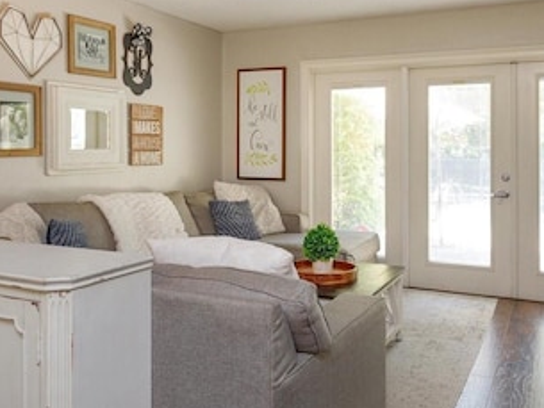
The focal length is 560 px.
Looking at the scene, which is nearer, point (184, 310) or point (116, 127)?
point (184, 310)

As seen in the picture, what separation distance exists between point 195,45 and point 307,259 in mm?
2739

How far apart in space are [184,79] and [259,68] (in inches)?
31.8

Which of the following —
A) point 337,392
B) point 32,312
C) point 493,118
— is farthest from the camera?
point 493,118

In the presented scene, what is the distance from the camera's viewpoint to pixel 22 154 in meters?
3.71

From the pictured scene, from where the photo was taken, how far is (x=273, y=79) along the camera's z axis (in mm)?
5470

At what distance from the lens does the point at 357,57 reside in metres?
5.08

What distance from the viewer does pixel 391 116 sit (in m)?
5.09

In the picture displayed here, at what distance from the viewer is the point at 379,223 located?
5250mm

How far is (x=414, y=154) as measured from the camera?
504 centimetres

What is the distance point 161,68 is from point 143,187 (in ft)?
3.53

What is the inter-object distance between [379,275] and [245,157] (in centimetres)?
263

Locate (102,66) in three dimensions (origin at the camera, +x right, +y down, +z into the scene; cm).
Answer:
(-129, -106, 426)

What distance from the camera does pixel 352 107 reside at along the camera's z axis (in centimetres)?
531

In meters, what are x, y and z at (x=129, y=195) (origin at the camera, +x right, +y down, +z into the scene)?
(-1.05, -0.07, 4.15)

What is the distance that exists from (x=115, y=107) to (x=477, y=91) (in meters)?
3.07

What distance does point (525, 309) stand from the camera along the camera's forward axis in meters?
4.43

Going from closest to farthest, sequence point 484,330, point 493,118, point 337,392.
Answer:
point 337,392, point 484,330, point 493,118

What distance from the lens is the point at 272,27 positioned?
5443mm

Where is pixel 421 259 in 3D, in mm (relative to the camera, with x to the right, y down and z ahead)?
(1384, 501, 5089)

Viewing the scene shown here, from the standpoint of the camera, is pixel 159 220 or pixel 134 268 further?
pixel 159 220

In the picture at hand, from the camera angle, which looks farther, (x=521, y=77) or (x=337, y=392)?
(x=521, y=77)

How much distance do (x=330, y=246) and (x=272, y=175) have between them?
94.5 inches
